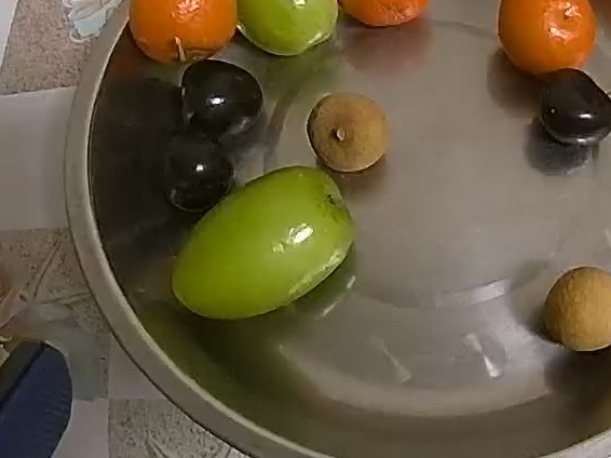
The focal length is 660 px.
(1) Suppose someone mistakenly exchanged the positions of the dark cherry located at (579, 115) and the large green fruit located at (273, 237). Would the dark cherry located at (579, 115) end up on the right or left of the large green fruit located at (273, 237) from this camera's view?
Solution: left
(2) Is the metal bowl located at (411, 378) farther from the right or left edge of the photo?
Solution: left
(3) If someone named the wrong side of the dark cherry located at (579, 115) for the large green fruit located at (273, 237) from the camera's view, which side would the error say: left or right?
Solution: right
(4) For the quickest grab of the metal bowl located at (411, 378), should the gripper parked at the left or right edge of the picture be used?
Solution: right
